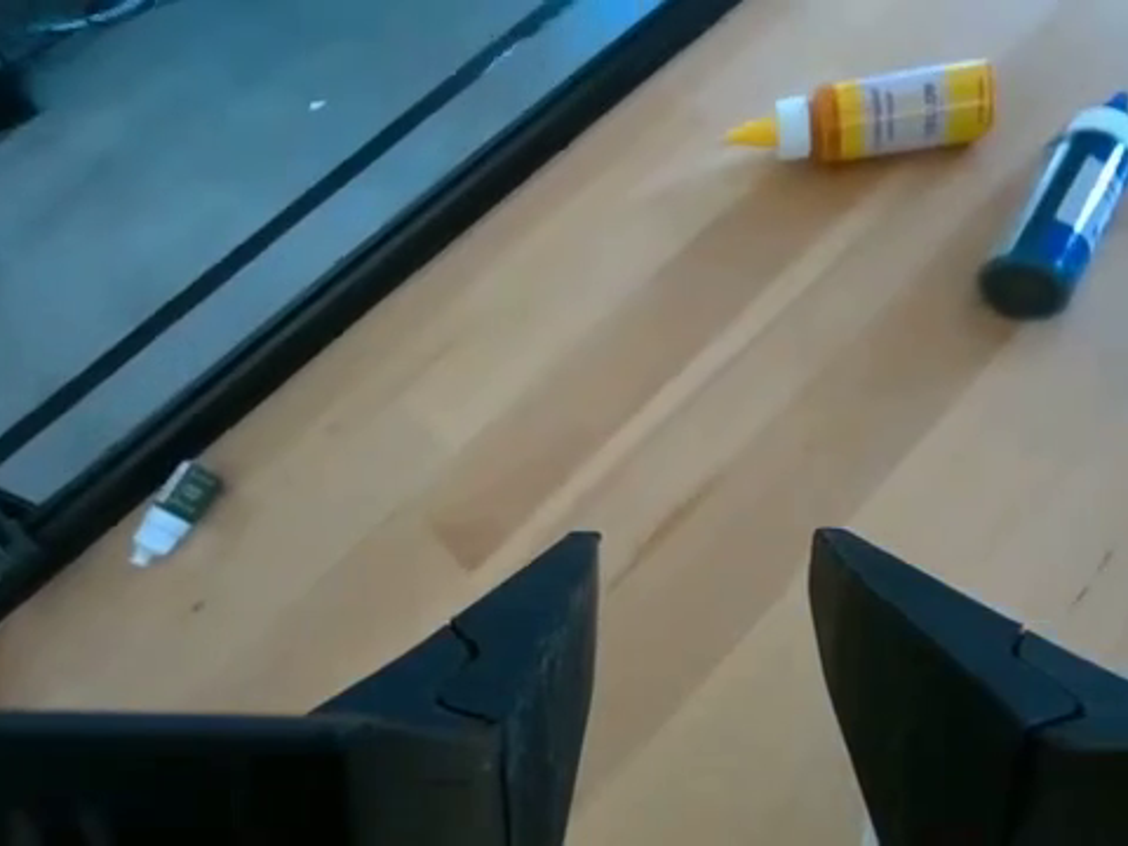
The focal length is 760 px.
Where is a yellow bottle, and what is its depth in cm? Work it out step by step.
Position in the image: (912, 109)
Edges: (727, 139), (992, 98)
Size in the image = sqrt((992 - 727)^2 + (139 - 98)^2) = 268 px
Real size ≈ 11.8 cm
Depth = focal length * real size / size in the image = 760 * 11.8 / 268 = 33.5 cm
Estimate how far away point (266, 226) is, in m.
1.795
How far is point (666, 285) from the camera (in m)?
0.356
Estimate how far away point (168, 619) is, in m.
0.320
